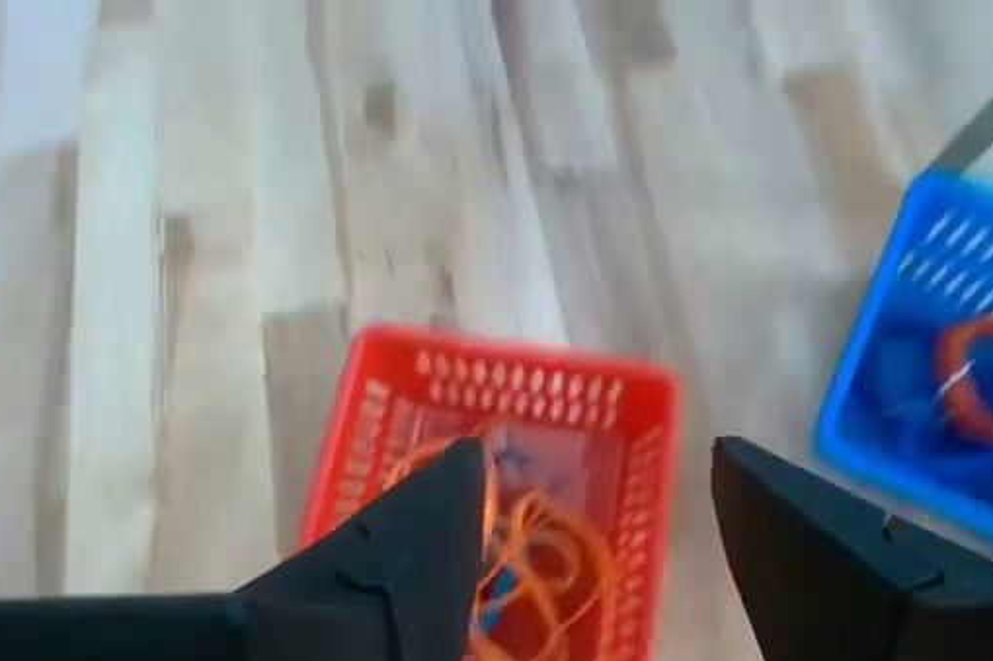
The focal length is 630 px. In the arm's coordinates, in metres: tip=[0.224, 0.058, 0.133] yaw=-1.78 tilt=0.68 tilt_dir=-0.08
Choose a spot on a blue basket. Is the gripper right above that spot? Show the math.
Blue basket: pixel (988, 256)
Where the gripper would land: (616, 510)
Gap right in the picture ≈ 0.145 m
Gap up in the picture ≈ 0.092 m
Picture right, in the arm's axes = (cos(yaw), sin(yaw)) = (cos(-1.78), sin(-1.78)) = (-0.208, -0.978)
Picture up, in the arm's axes = (-sin(yaw), cos(yaw)) = (0.978, -0.208)
Move = gap right * picture right + gap up * picture up = 0.145 * (-0.208, -0.978) + 0.092 * (0.978, -0.208) = (0.060, -0.161) m
Goal = tip + move = (0.224, 0.058) + (0.060, -0.161) = (0.284, -0.103) m
Length of the move = sqrt(0.060^2 + (-0.161)^2) = 0.172 m
Lined up (within 0.02 m)? 0.172 >= 0.02, so no
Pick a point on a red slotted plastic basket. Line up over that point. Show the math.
Red slotted plastic basket: pixel (428, 381)
Where the gripper would land: (616, 510)
Gap right in the picture ≈ -0.068 m
Gap up in the picture ≈ 0.045 m
Picture right, in the arm's axes = (cos(yaw), sin(yaw)) = (cos(-1.78), sin(-1.78)) = (-0.208, -0.978)
Picture up, in the arm's axes = (-sin(yaw), cos(yaw)) = (0.978, -0.208)
Move = gap right * picture right + gap up * picture up = -0.068 * (-0.208, -0.978) + 0.045 * (0.978, -0.208) = (0.058, 0.057) m
Goal = tip + move = (0.224, 0.058) + (0.058, 0.057) = (0.282, 0.115) m
Length of the move = sqrt(0.058^2 + 0.057^2) = 0.081 m
Lined up before moving (within 0.02 m)? 0.081 >= 0.02, so no
